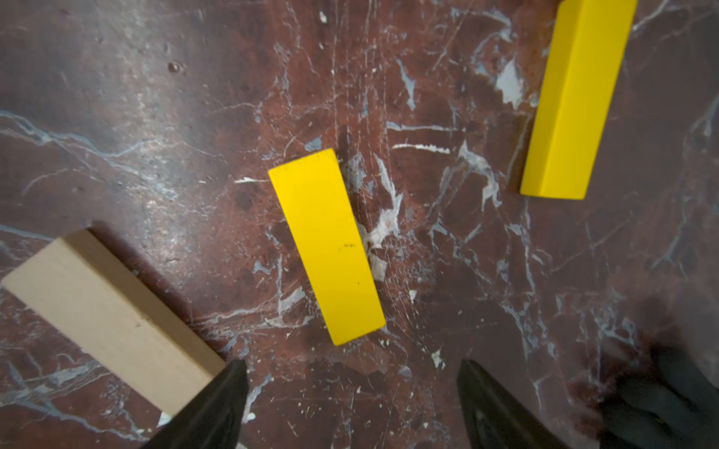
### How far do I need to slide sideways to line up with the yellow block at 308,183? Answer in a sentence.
The left/right displacement of the yellow block at 308,183 relative to the tool tip is 2 cm to the left.

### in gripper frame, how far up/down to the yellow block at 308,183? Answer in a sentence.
The gripper's vertical error to the yellow block at 308,183, expressed in its own frame, is 5 cm up.

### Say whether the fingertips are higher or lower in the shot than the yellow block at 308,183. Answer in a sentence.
The fingertips are lower in the shot.

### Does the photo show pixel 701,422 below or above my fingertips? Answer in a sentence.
In the photo, pixel 701,422 is below the fingertips.

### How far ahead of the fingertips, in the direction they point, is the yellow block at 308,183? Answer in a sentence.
In the pointing direction, the distance still to close between the jaws and the yellow block at 308,183 is 4 cm.

